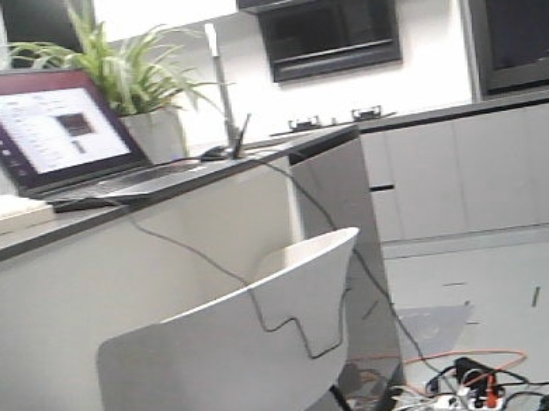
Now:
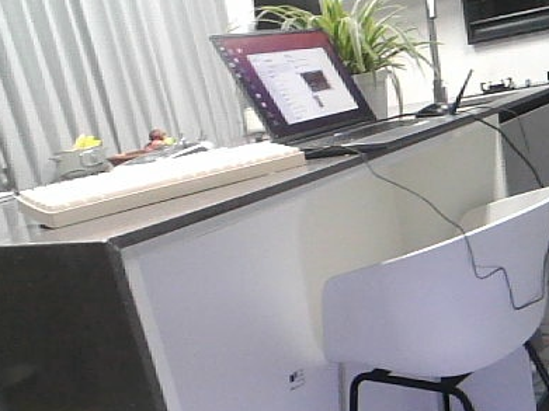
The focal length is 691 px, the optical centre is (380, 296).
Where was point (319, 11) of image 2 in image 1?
[80, 49]
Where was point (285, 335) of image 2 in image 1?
[56, 410]
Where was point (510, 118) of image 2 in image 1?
[300, 160]
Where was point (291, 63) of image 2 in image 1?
[42, 106]
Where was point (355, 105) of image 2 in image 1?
[126, 150]
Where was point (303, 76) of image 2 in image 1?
[59, 119]
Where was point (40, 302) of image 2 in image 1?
out of view
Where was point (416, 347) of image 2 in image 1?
[207, 409]
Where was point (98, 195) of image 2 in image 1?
out of view
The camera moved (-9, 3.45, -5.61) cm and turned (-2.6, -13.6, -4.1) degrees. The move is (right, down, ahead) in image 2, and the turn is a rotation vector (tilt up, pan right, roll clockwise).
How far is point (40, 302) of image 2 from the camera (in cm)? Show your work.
In image 1: out of view, so can't triangulate
Depth ~ 86.6 cm
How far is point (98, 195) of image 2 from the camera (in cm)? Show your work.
In image 1: out of view, so can't triangulate
Depth ~ 93.3 cm
